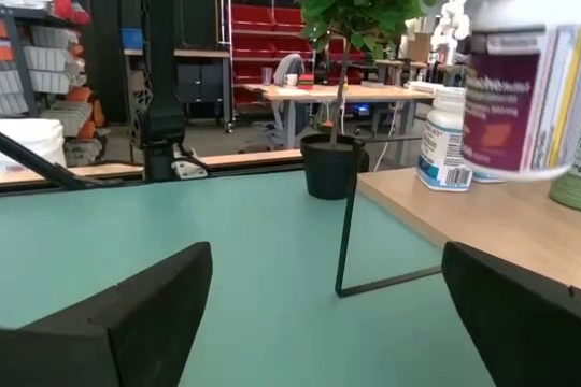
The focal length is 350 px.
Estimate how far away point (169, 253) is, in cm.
43.8
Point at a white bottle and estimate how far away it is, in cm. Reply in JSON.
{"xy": [443, 170], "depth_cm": 28.8}
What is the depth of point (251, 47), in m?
3.796
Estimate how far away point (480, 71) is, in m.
0.200
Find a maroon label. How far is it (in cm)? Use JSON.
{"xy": [500, 80], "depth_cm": 19.1}
